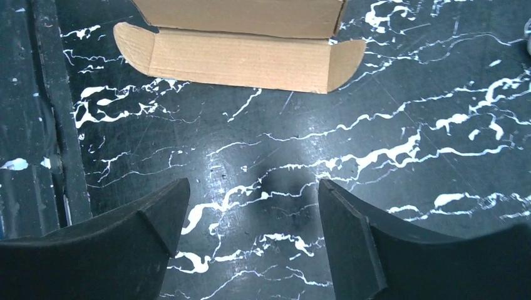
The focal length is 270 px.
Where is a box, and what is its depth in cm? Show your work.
Position in the image: (240, 43)
Endpoints: (118, 46), (365, 46)
Size in pixels = 365 − 118 = 247 px
True size ≈ 22.7 cm
Distance = focal length × true size ÷ size in pixels = 270 × 22.7 ÷ 247 = 24.8 cm
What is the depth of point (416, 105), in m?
0.252
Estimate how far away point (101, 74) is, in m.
0.279
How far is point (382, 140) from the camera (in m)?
0.253
